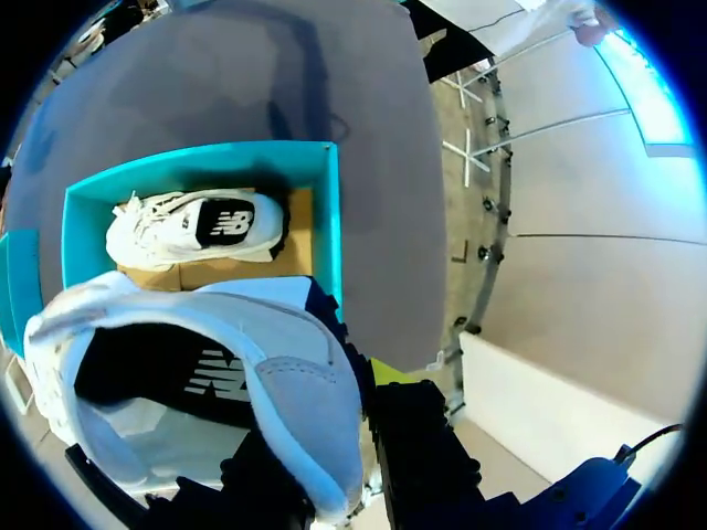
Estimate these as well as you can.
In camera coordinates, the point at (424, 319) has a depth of 0.4m.
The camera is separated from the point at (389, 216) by 0.4m.
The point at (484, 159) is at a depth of 1.3m.
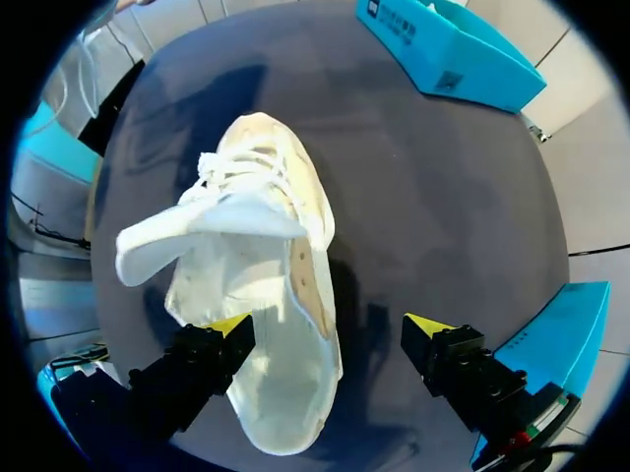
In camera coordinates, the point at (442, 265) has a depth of 0.2m.
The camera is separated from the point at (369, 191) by 0.2m.
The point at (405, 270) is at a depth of 0.2m.
